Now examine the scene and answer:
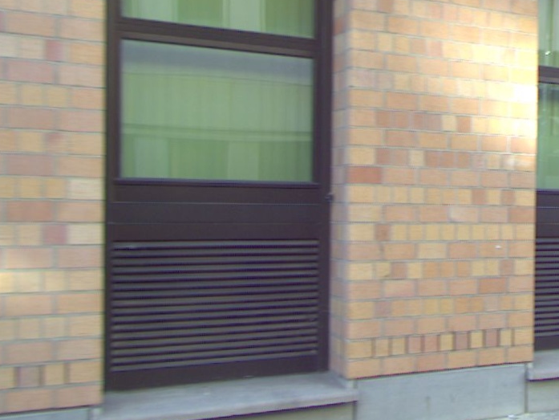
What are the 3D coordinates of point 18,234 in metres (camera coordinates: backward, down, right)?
(-4.74, 0.13, -1.38)

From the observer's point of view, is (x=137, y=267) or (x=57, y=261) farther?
(x=137, y=267)

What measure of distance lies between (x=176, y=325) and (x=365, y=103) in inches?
72.6

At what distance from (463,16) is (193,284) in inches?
101

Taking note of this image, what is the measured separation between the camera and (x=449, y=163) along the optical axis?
17.9 feet

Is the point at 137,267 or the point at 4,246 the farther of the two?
the point at 137,267

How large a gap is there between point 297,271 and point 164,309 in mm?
899

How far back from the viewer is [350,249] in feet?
17.3

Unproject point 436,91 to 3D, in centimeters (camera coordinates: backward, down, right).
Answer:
(-545, -80, 110)

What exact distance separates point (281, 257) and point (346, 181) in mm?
709

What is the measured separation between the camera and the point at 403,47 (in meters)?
5.36

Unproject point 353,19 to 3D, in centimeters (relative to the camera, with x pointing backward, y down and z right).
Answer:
(-524, -121, 49)

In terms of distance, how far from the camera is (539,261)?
6.06 meters

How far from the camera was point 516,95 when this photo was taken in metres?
5.62

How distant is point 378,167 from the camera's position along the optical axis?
533 cm

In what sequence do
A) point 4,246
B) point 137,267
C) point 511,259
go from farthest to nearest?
point 511,259
point 137,267
point 4,246

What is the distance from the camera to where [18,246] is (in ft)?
15.6

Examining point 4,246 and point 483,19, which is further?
point 483,19

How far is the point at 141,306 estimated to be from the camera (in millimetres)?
5293

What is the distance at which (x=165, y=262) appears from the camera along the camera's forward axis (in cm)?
533

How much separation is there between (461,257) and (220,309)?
1.69 m

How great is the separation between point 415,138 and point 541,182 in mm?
1481

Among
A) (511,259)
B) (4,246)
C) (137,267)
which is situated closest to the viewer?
(4,246)
